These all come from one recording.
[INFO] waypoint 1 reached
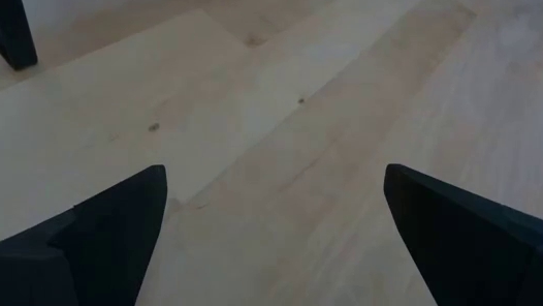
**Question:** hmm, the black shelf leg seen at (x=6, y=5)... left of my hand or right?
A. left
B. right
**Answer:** A

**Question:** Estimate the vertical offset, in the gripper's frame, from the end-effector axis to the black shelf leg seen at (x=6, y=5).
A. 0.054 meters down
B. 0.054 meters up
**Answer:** B

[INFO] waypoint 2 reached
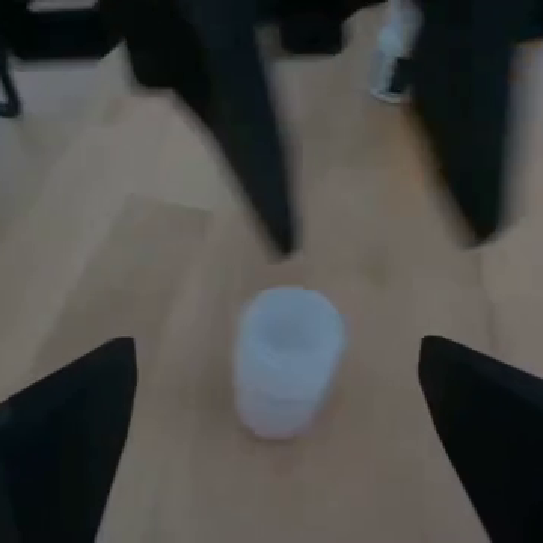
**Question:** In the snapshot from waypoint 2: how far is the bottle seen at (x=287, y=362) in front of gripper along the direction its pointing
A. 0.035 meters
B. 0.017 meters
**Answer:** A

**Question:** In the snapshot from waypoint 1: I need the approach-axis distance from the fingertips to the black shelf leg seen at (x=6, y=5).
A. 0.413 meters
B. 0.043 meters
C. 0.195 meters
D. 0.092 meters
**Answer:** B

